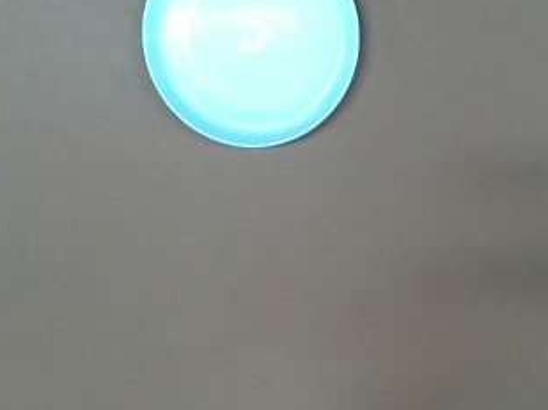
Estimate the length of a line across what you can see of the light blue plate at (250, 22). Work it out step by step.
Physical span: about 18.5 cm
Edges: (142, 34), (359, 34)
Span in the image = 359 - 142 = 217 px
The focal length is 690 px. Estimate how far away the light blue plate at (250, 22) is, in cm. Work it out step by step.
Distance = focal length * physical span / span in the image = 690 * 18.5 / 217 = 58.8 cm
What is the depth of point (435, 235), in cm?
63.5
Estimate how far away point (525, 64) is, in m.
0.601
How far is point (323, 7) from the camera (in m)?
0.586
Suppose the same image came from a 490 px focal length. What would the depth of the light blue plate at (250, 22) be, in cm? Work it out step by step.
Distance = focal length * physical span / span in the image = 490 * 18.5 / 217 = 41.8 cm
